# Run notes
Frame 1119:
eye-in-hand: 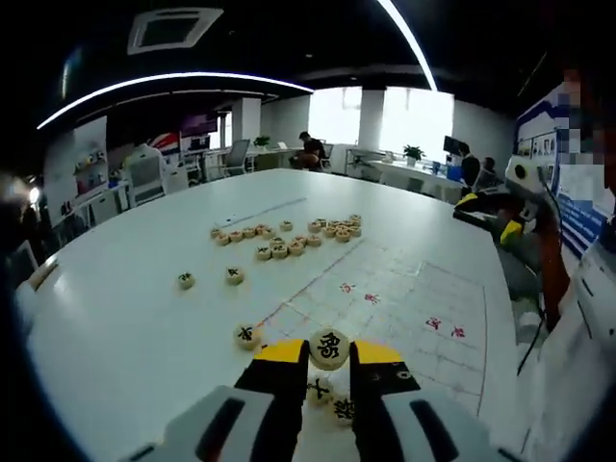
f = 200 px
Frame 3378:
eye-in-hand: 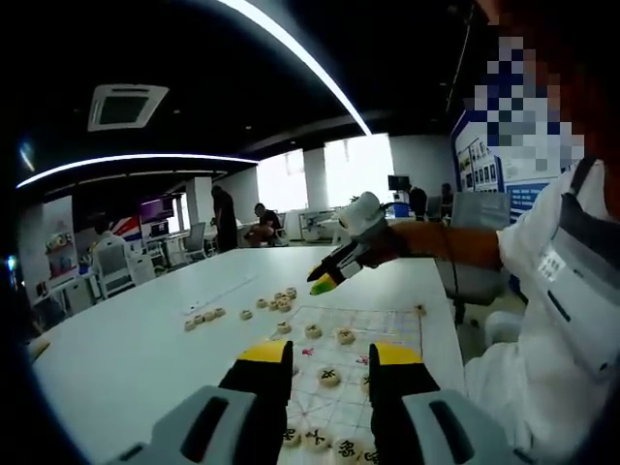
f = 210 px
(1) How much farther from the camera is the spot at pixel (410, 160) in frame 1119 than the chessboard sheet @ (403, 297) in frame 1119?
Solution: Estimated 252 cm.
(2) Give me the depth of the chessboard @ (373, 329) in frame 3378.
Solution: About 32 cm from the camera.
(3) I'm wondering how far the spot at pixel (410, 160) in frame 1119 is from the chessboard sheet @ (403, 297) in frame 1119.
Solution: Roughly 317 cm in a straight line.
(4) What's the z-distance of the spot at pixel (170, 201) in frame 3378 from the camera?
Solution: It's 239 cm away.
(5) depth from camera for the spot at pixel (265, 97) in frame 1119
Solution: Roughly 504 cm from the viewpoint.
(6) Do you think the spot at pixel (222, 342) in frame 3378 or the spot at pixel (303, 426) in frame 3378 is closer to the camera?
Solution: Pretty sure it's the spot at pixel (303, 426) in frame 3378.
